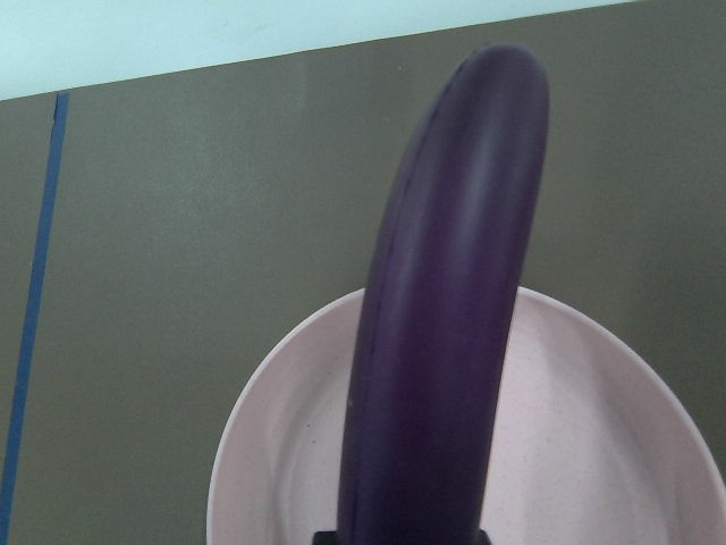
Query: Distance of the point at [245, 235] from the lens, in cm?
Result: 29 cm
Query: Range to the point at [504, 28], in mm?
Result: 260 mm
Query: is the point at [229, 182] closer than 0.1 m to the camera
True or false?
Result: False
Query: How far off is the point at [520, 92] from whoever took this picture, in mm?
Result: 99 mm
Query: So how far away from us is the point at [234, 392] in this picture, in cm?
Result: 27 cm
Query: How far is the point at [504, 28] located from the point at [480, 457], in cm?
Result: 23 cm
